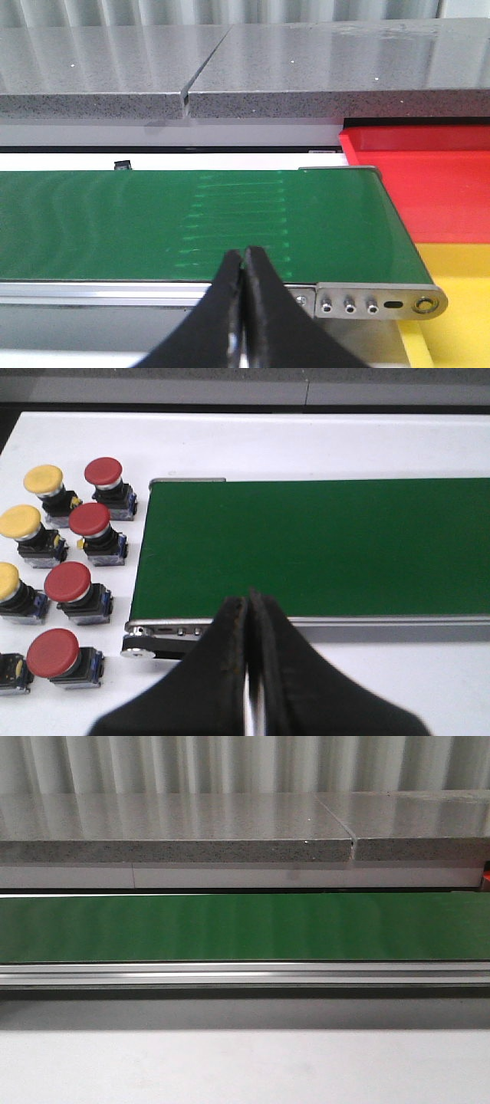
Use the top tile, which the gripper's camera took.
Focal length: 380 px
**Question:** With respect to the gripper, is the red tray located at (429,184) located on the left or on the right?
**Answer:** Right.

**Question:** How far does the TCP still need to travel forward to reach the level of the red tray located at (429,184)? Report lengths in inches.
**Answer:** Around 13 in.

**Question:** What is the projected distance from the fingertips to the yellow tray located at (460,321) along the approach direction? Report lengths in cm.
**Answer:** Around 14 cm.

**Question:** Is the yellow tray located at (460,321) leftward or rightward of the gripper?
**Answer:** Right.

